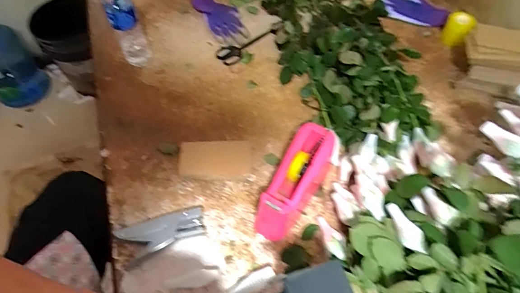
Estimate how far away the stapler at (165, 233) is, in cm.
57.9
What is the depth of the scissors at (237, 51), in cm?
83.5
